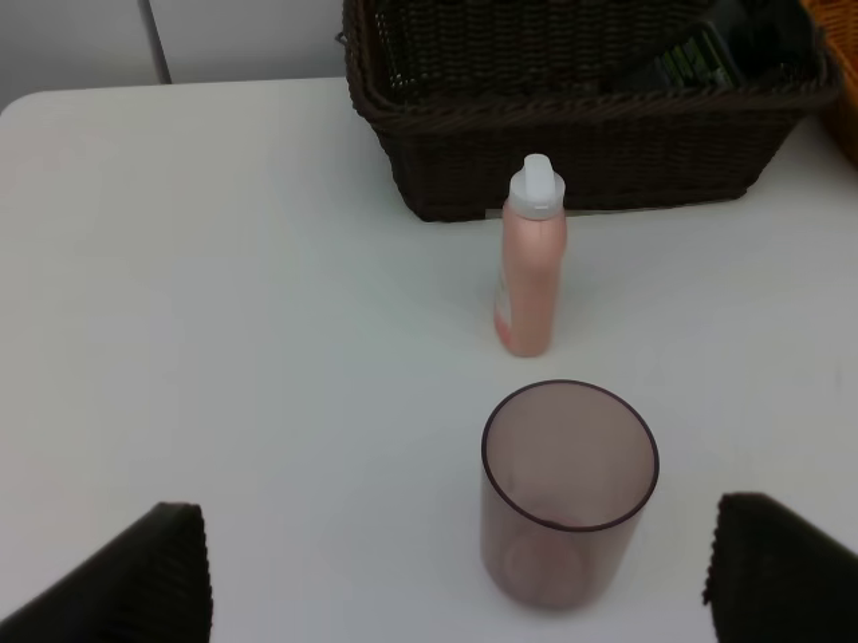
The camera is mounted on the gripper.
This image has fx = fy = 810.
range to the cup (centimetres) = 37.0
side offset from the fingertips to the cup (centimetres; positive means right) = +5.9
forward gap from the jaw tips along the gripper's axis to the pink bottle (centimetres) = 29.5
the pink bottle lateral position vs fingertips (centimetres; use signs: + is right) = +4.8
